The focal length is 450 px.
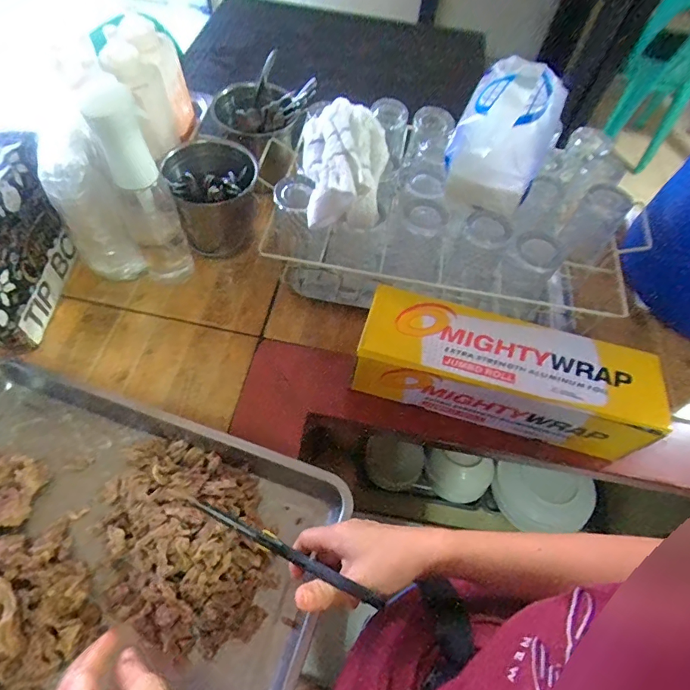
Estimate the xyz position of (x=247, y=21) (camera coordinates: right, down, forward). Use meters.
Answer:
(-0.258, -0.857, 1.196)

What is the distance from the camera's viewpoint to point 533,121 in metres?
0.56

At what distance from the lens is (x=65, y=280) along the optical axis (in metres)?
0.66

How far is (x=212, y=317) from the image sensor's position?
665mm

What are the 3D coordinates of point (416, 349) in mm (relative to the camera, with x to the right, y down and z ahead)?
(84, 5, 531)

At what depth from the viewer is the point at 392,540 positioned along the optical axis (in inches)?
15.33

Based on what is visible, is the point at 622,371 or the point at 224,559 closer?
the point at 224,559

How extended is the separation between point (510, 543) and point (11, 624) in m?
0.46

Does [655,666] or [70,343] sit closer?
[655,666]

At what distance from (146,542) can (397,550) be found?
0.26 m

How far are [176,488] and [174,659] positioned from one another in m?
0.16

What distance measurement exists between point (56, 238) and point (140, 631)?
0.51 m

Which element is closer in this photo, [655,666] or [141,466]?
[655,666]

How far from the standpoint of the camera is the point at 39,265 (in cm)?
60.2

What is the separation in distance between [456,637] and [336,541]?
121mm

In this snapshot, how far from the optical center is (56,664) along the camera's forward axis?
44.0 centimetres

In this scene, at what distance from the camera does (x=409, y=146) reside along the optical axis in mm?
737

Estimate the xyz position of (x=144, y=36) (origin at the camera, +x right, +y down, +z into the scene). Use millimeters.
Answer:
(-288, -443, 648)

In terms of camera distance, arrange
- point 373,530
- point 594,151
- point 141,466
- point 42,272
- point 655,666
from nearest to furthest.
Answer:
point 655,666
point 373,530
point 141,466
point 42,272
point 594,151

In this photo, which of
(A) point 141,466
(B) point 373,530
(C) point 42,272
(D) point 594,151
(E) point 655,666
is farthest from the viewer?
(D) point 594,151

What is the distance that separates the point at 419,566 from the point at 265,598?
21.6cm

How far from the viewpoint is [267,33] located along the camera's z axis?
120.0 centimetres

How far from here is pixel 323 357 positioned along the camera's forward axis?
25.88 inches
